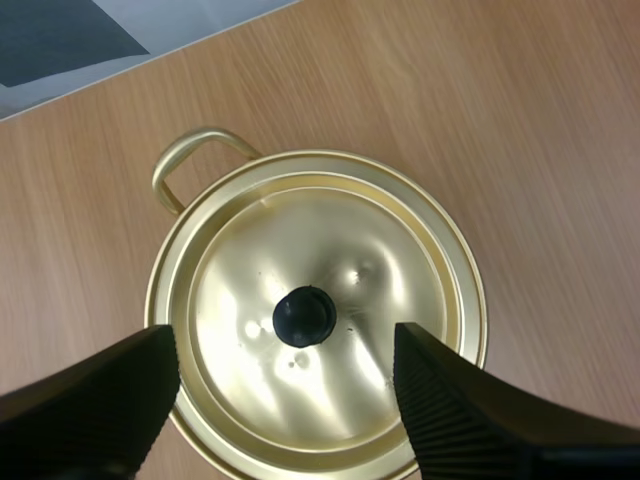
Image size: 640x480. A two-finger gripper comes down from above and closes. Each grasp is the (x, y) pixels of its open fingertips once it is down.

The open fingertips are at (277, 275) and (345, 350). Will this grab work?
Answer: Yes

